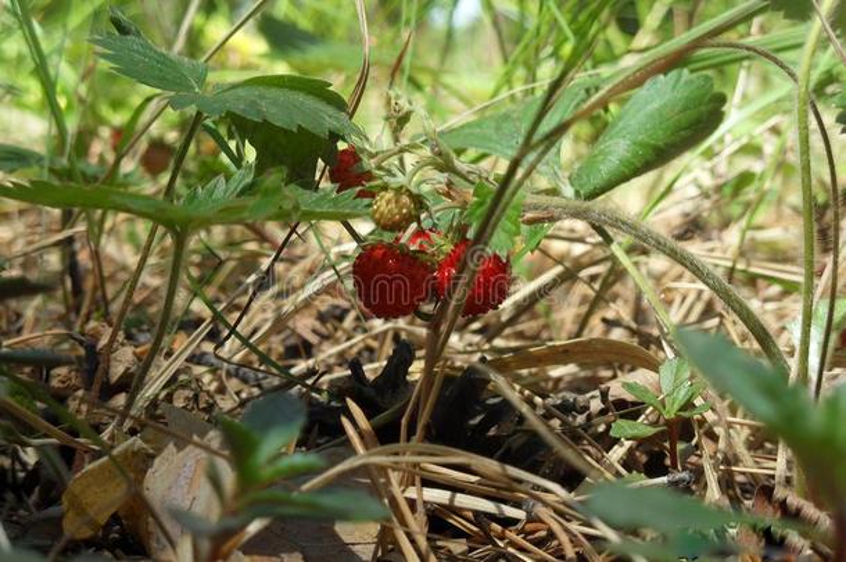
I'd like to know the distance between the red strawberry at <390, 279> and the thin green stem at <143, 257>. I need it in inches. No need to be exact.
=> 2 inches
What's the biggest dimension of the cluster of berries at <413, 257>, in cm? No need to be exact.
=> 3 centimetres
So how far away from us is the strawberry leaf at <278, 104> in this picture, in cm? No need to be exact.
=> 24 centimetres
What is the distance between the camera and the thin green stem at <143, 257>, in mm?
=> 252 millimetres
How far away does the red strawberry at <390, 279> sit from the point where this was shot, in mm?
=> 230 millimetres
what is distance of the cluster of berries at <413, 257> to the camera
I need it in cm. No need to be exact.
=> 23 centimetres
